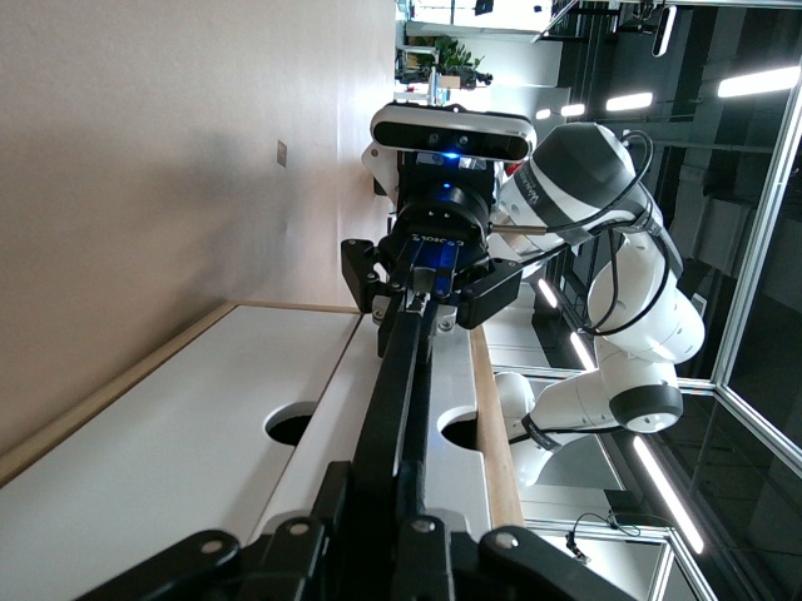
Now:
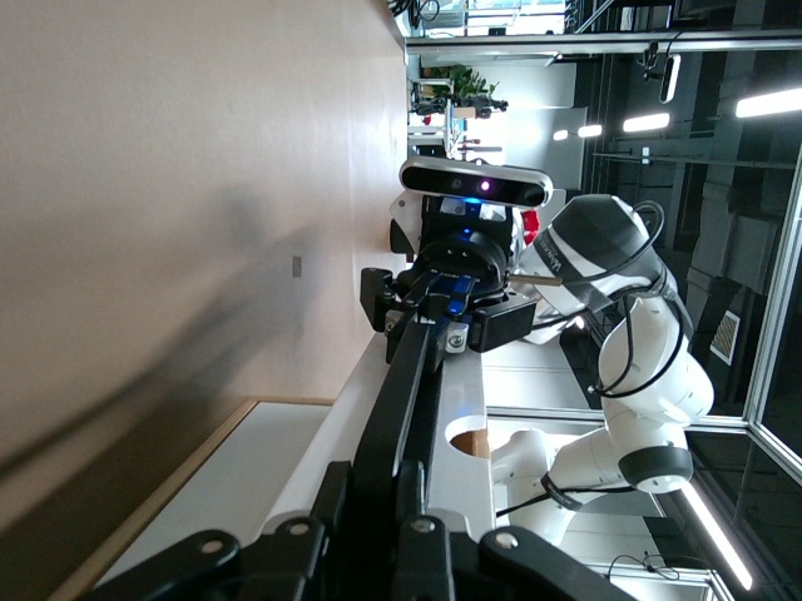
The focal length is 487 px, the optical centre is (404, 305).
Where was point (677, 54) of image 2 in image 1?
[673, 6]
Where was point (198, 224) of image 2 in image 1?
[183, 44]
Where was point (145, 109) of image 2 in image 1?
out of view
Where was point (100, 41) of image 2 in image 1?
out of view
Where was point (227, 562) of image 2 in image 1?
on the gripper
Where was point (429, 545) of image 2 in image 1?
on the gripper
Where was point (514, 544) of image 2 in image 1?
on the gripper
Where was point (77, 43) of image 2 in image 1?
out of view
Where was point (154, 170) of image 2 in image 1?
out of view
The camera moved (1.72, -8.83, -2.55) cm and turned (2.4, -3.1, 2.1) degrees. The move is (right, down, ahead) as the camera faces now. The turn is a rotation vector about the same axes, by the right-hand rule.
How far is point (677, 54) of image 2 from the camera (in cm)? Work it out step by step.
Same point in image 1: (673, 6)
Lens distortion: small
Without the rotation = (673, 6) rotated by (-2.4, 3.1, -2.1) degrees = (690, 15)
Shift in y = 15 - 54 = -39 px
Pixels from centre = 15 - 305 = -290 px
Depth = (focal length * move down - pixels from centre * move ahead) / shift = (487 * (-8.83) - (-290) * (-2.55)) / (-39) = (-4300.21 - 739.5) / (-39) = -5039.71 / (-39) = 129.2 cm
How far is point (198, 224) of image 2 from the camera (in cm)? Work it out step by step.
Same point in image 1: (183, 44)
Lens distortion: small
Without the rotation = (183, 44) rotated by (-2.4, 3.1, -2.1) degrees = (210, 83)
Shift in y = 83 - 224 = -141 px
Pixels from centre = 83 - 305 = -222 px
Depth = (focal length * move down - pixels from centre * move ahead) / shift = (487 * (-8.83) - (-222) * (-2.55)) / (-141) = (-4300.21 - 566.1) / (-141) = -4866.31 / (-141) = 34.5 cm
